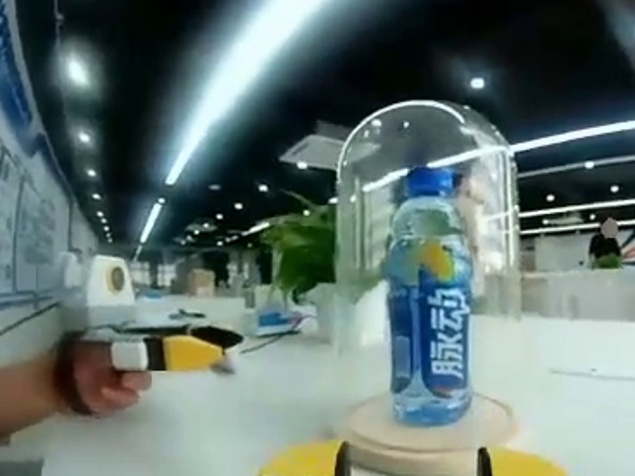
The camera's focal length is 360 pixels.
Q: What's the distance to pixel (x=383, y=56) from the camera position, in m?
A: ~2.811 m.
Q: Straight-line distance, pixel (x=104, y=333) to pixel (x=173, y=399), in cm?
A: ~14.9 cm.
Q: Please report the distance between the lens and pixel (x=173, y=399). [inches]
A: ~14.8 in.
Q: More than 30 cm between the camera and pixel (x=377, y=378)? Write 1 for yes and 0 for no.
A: 1
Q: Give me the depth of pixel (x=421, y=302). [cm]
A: ~25.7 cm.
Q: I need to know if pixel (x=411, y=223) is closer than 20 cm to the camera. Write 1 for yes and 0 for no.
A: 0
